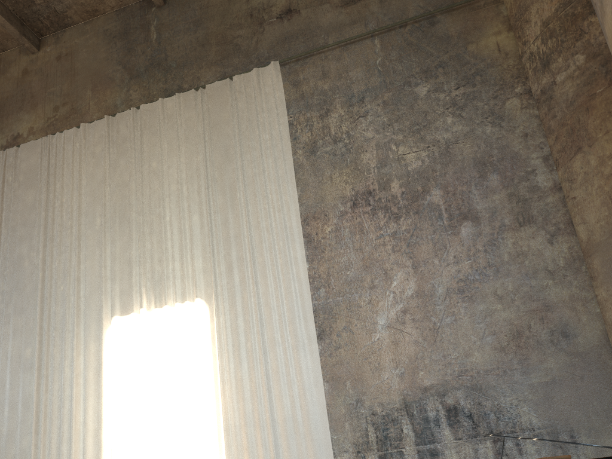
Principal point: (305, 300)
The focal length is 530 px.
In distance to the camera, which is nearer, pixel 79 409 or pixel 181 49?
pixel 79 409

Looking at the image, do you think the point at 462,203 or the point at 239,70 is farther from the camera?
the point at 239,70

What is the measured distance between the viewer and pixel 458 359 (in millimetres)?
7481

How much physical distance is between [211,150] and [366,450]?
5841mm

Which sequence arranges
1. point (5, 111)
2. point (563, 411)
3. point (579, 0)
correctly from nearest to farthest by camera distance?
1. point (563, 411)
2. point (579, 0)
3. point (5, 111)

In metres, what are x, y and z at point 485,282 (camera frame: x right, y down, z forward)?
(2.62, -0.26, 7.67)

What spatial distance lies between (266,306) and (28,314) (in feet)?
15.4

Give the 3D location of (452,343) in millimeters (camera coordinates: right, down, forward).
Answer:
(2113, 625, 7565)

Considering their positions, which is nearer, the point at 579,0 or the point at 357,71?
the point at 579,0

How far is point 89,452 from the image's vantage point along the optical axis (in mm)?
8532

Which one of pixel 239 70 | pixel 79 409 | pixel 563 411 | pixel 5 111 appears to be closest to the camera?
pixel 563 411

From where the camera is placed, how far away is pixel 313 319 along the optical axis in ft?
26.6

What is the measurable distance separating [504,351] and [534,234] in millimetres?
1793

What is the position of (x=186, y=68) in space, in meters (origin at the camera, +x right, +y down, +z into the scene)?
(-2.37, -4.62, 10.45)

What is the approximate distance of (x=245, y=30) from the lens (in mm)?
10283

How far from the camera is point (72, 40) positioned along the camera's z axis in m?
11.6

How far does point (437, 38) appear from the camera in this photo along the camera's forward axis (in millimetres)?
9006

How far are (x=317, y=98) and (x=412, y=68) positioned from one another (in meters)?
1.69

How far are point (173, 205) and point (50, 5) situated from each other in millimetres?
5824

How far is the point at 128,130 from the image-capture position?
10.2 m

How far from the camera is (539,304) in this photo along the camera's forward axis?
7375 mm

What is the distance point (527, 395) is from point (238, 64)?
25.6ft

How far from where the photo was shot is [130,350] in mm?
8871
